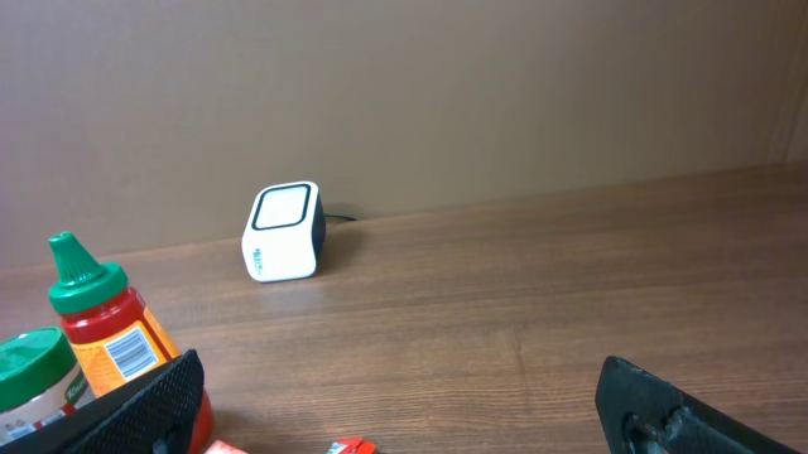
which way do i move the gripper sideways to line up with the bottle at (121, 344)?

left

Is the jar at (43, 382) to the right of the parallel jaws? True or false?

false

